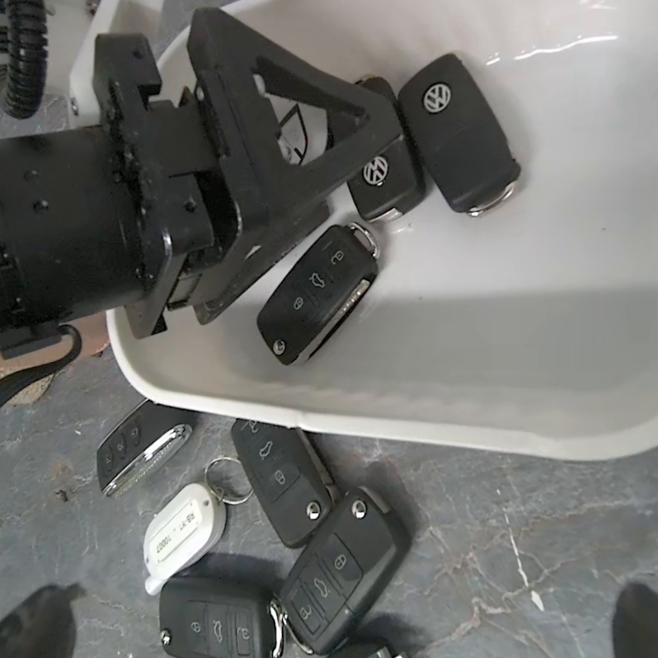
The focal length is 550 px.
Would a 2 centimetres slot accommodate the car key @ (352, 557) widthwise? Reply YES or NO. NO
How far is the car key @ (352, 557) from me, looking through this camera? 22.3 centimetres
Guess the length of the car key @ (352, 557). 6.7 centimetres
